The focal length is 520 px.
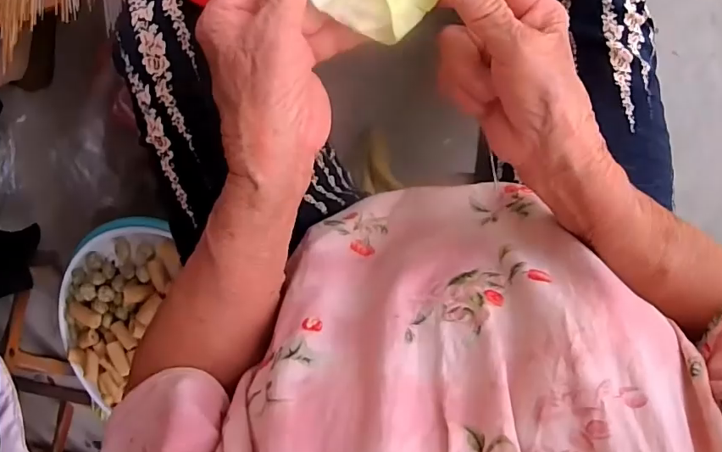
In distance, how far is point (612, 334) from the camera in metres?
0.228

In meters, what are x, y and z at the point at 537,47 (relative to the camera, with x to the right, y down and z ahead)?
(0.085, -0.085, 0.231)

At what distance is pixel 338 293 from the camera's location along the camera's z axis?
303 mm

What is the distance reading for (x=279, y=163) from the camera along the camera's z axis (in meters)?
0.245

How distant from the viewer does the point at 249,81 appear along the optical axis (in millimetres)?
227

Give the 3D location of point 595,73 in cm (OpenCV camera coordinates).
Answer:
(20.3, -12.9, 40.6)

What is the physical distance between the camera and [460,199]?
378 millimetres

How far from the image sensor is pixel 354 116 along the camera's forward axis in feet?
2.481

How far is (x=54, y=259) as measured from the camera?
868mm

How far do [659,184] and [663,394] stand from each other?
241mm

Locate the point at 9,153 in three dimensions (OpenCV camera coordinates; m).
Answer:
(-0.652, -0.104, 0.797)

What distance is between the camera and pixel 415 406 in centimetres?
23.3

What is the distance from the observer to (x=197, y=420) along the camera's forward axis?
238mm
